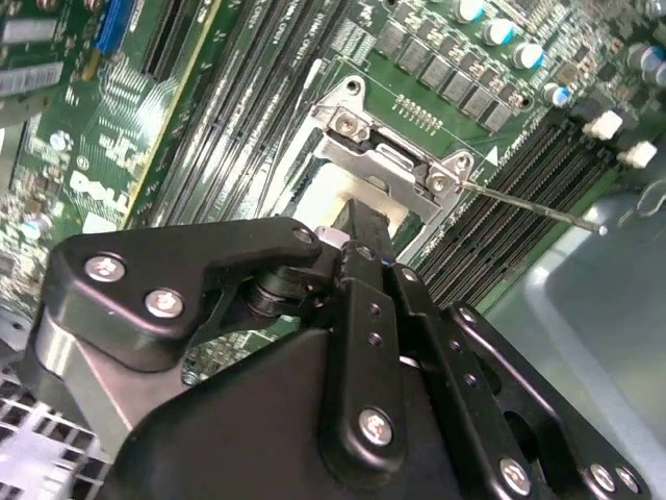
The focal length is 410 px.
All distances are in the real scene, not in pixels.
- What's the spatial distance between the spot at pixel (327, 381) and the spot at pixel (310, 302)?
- 4.4 centimetres.
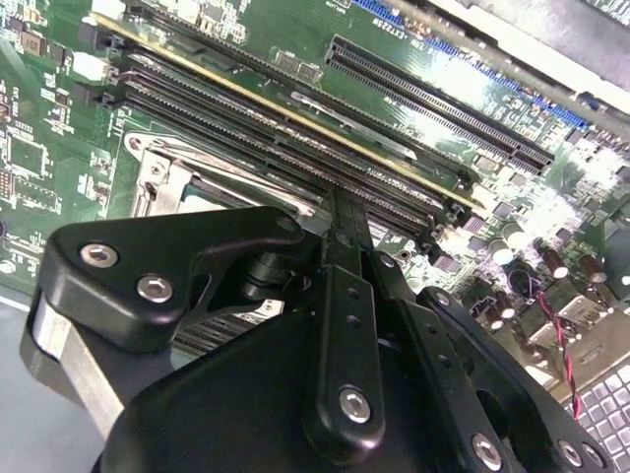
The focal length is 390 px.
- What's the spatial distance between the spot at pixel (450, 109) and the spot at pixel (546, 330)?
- 11.2 centimetres.
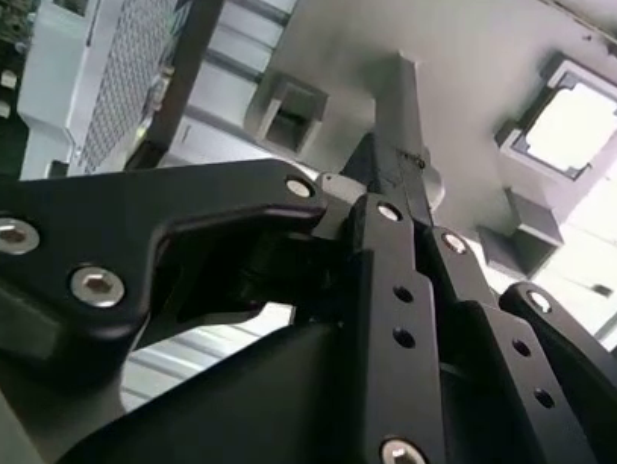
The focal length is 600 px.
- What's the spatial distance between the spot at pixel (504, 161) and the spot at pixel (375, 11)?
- 12.4 centimetres.
